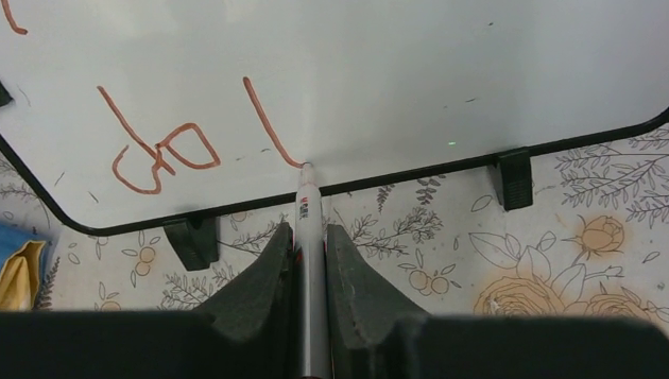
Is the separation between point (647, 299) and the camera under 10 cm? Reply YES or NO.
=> NO
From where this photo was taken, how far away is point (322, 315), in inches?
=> 3.9
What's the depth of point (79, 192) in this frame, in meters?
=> 0.222
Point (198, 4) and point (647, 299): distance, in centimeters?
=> 22.9
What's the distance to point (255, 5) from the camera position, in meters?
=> 0.167
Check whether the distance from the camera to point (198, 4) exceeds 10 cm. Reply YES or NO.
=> YES
